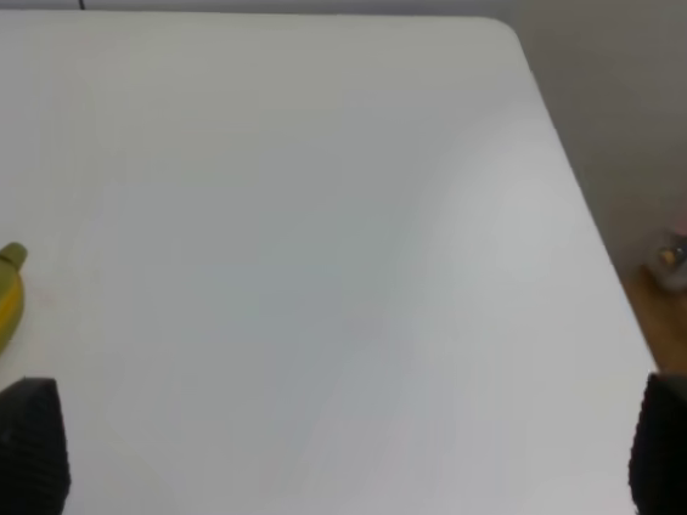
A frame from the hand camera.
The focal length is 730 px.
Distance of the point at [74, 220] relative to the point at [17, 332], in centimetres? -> Approximately 10 centimetres.
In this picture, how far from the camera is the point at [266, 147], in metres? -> Approximately 0.58 metres.
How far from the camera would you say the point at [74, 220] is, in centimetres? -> Approximately 51 centimetres.
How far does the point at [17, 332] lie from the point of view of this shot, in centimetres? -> Approximately 45 centimetres.
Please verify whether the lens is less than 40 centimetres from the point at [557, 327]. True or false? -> False.
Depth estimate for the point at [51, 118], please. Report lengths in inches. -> Approximately 23 inches.
